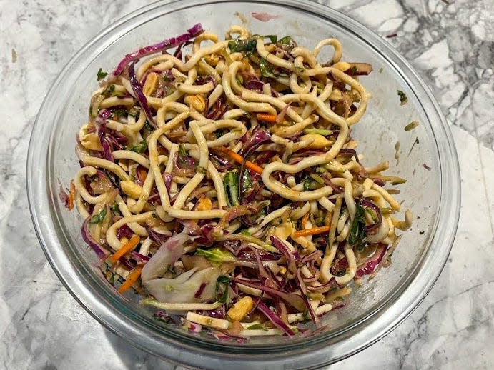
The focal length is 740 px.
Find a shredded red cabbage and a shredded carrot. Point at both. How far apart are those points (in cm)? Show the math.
Shredded red cabbage: at (159, 47), depth ~ 44.9 cm
Shredded carrot: at (241, 160), depth ~ 41.1 cm
Offset in the image plane ~ 8.6 cm
Depth offset = 44.9 - 41.1 = 3.8 cm
Distance = sqrt(offset in the image plane**2 + depth offset**2) = sqrt(8.6**2 + 3.8**2) = 9.4 cm
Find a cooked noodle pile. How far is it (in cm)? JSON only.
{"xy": [234, 181], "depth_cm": 40.7}
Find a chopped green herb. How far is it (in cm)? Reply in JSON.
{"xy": [357, 228], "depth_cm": 40.4}
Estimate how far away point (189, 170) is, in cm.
41.3
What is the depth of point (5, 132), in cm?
51.2
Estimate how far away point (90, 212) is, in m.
0.421
